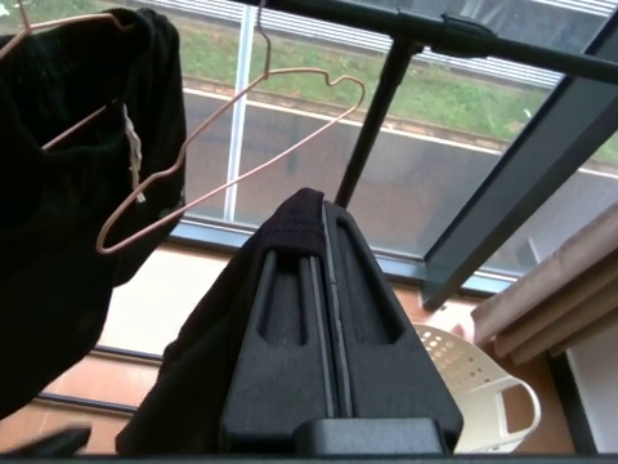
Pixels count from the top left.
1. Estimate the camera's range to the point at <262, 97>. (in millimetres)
1099 mm.
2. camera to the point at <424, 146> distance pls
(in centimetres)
119.3 cm.
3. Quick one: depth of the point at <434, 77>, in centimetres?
103.2 cm.
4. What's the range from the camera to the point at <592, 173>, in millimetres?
1074 mm.
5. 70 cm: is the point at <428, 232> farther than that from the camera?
Yes.
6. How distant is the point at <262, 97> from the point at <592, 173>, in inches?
33.5 in.
